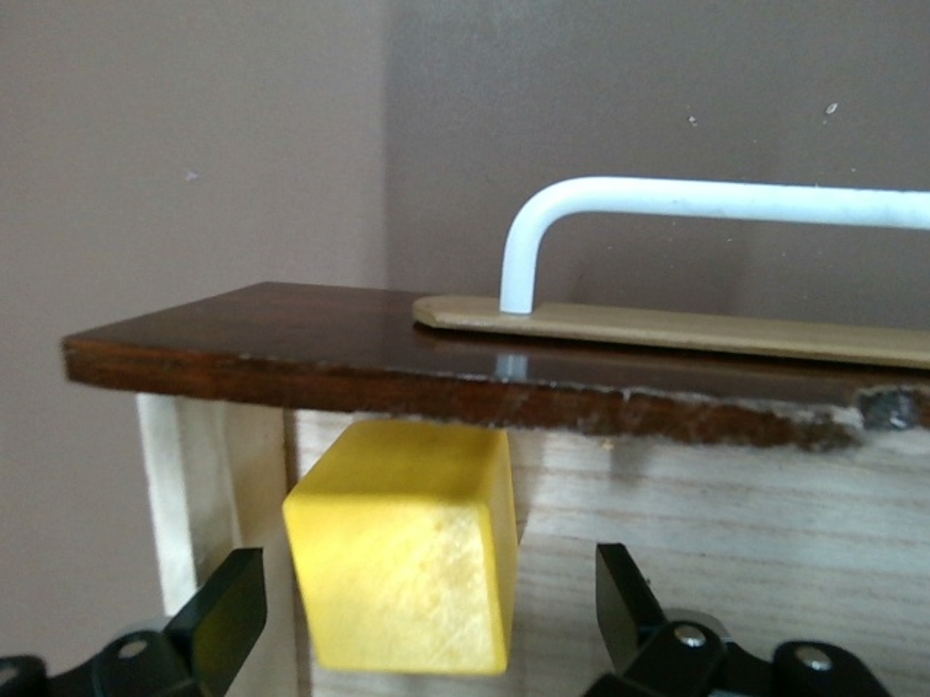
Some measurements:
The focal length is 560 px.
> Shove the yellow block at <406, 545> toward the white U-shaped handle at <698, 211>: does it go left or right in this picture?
right
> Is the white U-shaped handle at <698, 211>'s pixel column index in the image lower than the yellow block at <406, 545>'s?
no
